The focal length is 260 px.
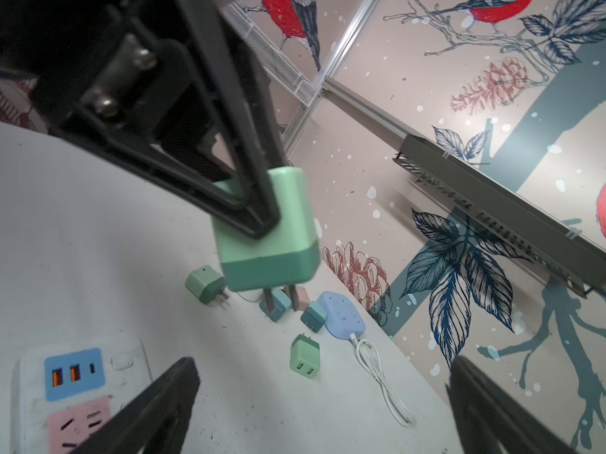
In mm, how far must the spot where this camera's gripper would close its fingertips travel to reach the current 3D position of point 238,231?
57

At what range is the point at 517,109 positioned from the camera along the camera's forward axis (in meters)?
0.55

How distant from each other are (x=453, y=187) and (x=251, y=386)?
18.05 inches

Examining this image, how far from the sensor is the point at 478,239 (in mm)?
575

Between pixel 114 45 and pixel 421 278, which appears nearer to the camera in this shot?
pixel 114 45

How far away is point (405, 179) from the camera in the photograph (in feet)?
2.25

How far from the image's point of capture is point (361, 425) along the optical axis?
377 millimetres

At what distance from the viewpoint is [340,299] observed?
0.57m

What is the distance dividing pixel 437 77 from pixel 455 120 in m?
0.13

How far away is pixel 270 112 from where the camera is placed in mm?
129

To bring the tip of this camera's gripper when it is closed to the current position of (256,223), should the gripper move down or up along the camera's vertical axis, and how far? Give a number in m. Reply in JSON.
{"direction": "up", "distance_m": 0.050}

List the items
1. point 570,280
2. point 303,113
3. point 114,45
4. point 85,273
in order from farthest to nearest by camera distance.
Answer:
1. point 303,113
2. point 570,280
3. point 85,273
4. point 114,45

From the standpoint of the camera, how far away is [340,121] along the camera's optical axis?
812 millimetres

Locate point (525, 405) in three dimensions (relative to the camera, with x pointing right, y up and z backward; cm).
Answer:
(46.3, -34.7, -49.8)

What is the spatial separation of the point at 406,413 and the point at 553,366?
329mm

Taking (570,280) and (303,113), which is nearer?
(570,280)

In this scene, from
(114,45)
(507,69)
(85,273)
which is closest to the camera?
(114,45)

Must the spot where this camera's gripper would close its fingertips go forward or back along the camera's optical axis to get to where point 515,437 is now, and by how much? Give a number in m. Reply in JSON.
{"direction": "back", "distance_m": 0.036}

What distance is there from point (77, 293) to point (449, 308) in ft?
2.24

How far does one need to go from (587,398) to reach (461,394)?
66.0 cm

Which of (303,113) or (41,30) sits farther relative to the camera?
(303,113)

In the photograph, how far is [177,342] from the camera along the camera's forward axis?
0.32 m

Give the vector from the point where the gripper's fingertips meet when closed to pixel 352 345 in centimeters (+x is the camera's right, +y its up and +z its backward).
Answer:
(9.8, -17.9, -42.6)

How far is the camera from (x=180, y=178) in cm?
9.8

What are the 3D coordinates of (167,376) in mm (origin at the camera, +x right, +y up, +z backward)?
(-42, -44, -85)

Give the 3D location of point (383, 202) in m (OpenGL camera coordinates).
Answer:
(0.232, 0.066, -0.715)

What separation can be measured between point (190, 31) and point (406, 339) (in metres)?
0.72
